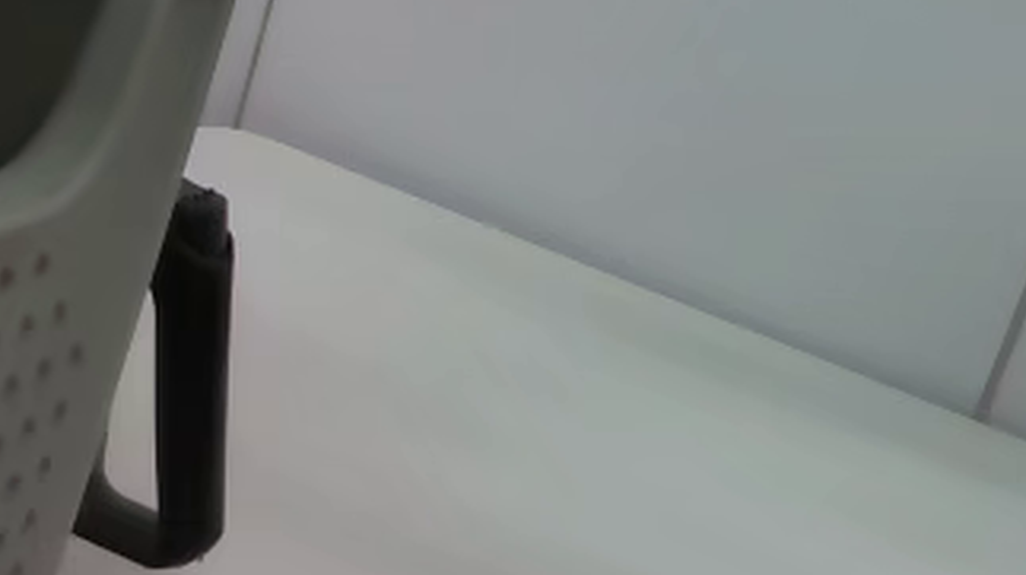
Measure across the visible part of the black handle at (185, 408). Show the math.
Actual span ≈ 7.9 cm
Endpoints: (137, 563), (234, 251)
Apparent span = √((234 - 137)² + (563 - 251)²) = 327 px
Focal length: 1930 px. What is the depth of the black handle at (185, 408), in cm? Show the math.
Distance from the camera = focal length · actual span / apparent span = 1930 · 7.9 / 327 = 46.6 cm
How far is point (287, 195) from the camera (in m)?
0.83
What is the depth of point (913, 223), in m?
0.87
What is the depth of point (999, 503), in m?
0.78
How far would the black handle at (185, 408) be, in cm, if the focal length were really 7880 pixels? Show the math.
Distance from the camera = focal length · actual span / apparent span = 7880 · 7.9 / 327 = 190.4 cm
